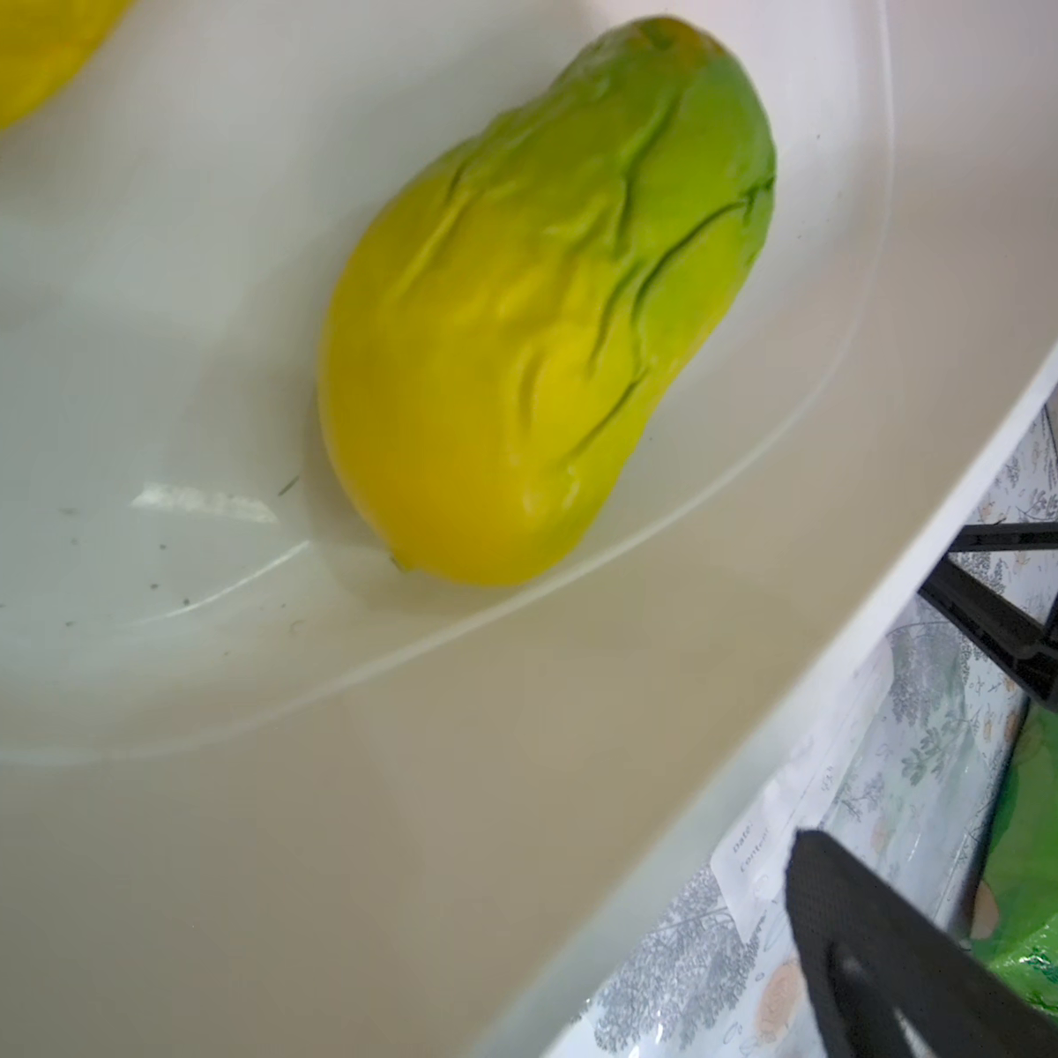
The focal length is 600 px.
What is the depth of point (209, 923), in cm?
7.6
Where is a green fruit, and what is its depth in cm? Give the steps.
Location: (544, 277)
Edges: (396, 198), (675, 376)
Size in pixels = √((675 − 396)² + (376 − 198)²) = 331 px
Physical size ≈ 5.0 cm
Distance from the camera = focal length × physical size ÷ size in pixels = 600 × 5.0 ÷ 331 = 9.1 cm
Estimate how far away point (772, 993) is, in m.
0.239
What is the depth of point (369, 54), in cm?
10.7
